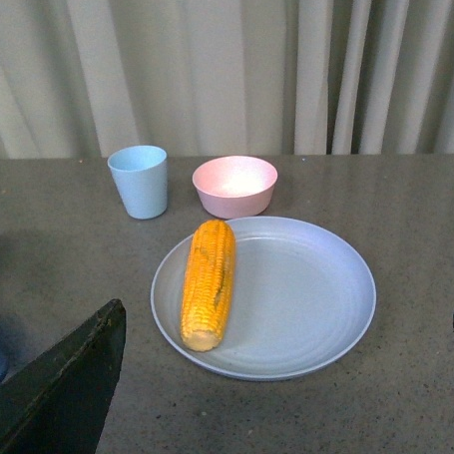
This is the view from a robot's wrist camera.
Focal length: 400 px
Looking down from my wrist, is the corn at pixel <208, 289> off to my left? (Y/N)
Y
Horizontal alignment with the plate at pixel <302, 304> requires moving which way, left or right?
right
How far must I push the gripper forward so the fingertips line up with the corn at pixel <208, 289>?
209 mm
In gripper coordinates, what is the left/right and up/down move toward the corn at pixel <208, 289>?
left: 53 mm, down: 171 mm
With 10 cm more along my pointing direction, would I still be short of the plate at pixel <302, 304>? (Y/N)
Y
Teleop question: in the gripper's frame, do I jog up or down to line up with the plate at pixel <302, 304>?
down
